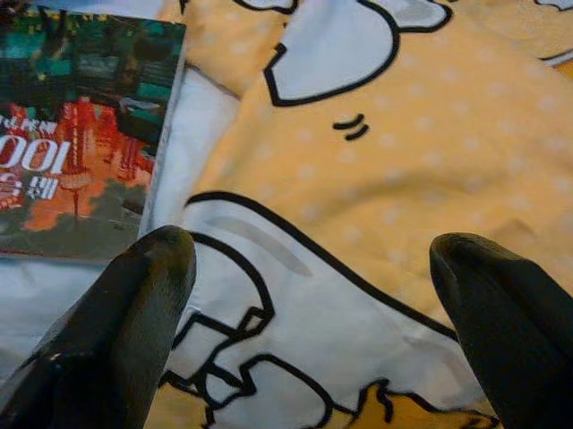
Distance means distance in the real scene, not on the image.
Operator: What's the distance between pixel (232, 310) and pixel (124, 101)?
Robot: They're about 160 mm apart.
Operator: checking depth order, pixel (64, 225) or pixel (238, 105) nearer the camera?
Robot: It's pixel (64, 225).
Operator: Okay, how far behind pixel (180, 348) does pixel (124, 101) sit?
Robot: 37 mm more distance.
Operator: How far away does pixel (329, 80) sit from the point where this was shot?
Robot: 242 mm.
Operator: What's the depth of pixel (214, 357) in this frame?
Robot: Around 216 mm.
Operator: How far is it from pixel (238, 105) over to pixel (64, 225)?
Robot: approx 137 mm
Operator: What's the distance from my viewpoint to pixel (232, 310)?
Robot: Its depth is about 216 mm.
